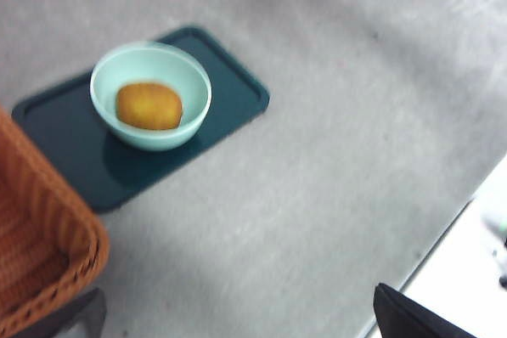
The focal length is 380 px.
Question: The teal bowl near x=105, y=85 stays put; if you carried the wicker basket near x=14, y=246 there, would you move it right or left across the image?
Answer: right

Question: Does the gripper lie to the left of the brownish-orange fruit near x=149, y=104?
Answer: no

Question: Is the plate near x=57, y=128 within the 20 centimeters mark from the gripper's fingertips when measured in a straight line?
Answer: no

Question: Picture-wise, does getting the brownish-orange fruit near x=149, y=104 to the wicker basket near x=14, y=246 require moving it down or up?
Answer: down

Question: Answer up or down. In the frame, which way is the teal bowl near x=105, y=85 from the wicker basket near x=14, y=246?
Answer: up

